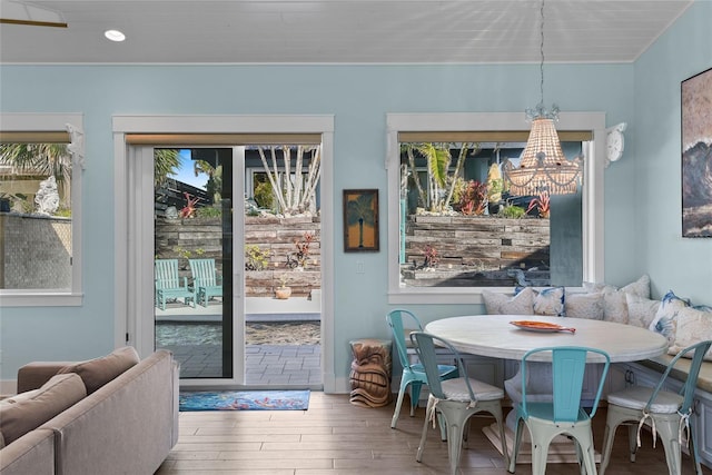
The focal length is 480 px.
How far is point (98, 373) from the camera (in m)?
2.219
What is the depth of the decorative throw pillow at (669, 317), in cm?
320.3
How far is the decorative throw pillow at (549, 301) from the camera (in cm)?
382.2
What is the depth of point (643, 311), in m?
3.553
